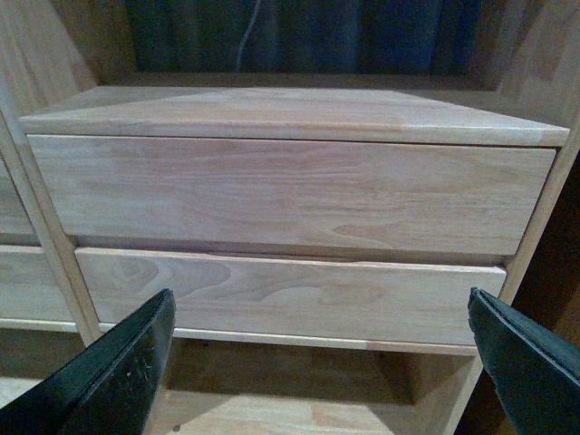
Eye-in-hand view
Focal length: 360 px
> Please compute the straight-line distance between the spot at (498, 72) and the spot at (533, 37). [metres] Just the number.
0.081
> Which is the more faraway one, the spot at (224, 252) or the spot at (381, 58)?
spot at (381, 58)
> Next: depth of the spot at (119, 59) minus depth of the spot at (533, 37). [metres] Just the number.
0.181
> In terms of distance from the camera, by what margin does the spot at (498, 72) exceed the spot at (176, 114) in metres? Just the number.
0.099
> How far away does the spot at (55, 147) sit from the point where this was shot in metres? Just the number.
0.404
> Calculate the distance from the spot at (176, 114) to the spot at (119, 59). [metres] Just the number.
0.299
